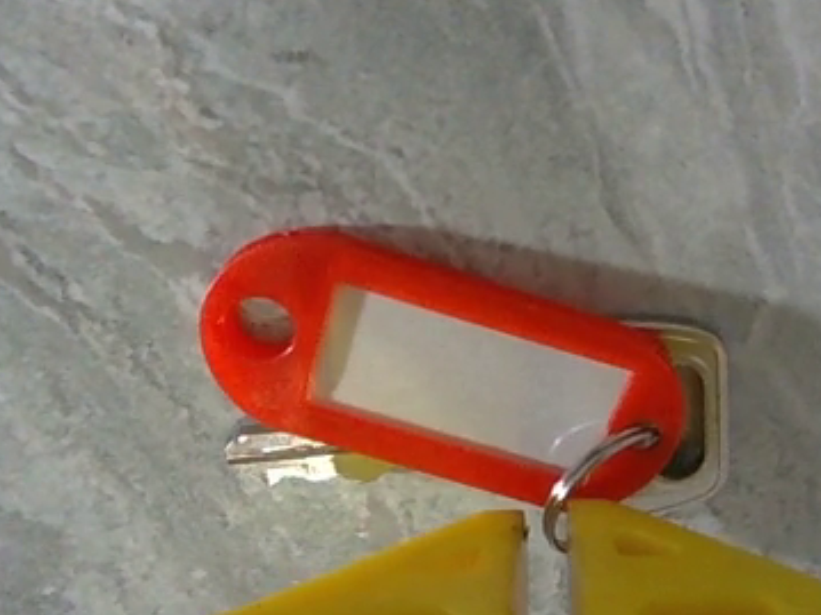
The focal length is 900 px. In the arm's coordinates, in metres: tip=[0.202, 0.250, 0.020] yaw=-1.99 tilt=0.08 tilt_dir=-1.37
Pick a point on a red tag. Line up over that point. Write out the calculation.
Red tag: pixel (410, 362)
Going straight down, the gripper lands at: (545, 523)
Gap right in the picture ≈ -0.014 m
Gap up in the picture ≈ 0.021 m
Picture right, in the arm's axes = (cos(yaw), sin(yaw)) = (cos(-1.99), sin(-1.99)) = (-0.407, -0.913)
Picture up, in the arm's axes = (-sin(yaw), cos(yaw)) = (0.913, -0.407)
Move = gap right * picture right + gap up * picture up = -0.014 * (-0.407, -0.913) + 0.021 * (0.913, -0.407) = (0.025, 0.004) m
Goal = tip + move = (0.202, 0.250) + (0.025, 0.004) = (0.227, 0.254) m
Length of the move = sqrt(0.025^2 + 0.004^2) = 0.025 m
Lined up before the move (within 0.02 m)? 0.025 >= 0.02, so no
